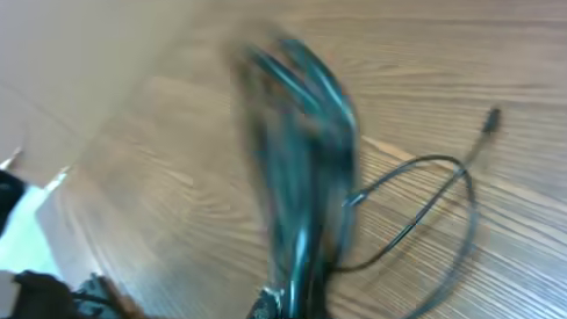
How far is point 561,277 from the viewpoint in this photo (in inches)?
11.03

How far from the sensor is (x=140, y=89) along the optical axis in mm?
954

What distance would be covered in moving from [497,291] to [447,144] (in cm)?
16.4

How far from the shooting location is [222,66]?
79.2cm

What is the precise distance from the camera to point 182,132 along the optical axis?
721 mm

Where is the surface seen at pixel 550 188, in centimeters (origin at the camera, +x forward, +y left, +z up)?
(32.2, -23.8, -2.6)

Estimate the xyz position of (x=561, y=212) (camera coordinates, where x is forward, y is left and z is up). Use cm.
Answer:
(30.6, -23.7, -4.5)

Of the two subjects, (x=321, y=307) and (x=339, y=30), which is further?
(x=339, y=30)

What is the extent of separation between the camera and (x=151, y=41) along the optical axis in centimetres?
97.8

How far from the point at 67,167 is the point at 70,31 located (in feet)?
1.021

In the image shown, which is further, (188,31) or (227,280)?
(188,31)

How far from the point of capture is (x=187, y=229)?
553 mm

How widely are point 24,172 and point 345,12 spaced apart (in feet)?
2.551

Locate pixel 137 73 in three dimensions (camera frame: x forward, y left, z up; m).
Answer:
(0.977, 0.367, 0.217)

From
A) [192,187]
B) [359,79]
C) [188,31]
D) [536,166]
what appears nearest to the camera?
[536,166]

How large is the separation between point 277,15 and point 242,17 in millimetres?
122

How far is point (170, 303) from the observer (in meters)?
0.488

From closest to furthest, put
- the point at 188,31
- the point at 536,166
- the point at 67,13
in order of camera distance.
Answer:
the point at 536,166
the point at 67,13
the point at 188,31

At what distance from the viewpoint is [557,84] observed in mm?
377

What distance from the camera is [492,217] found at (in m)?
0.335

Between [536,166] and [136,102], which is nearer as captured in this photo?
[536,166]

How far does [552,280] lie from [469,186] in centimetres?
11.0

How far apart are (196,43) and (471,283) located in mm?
823
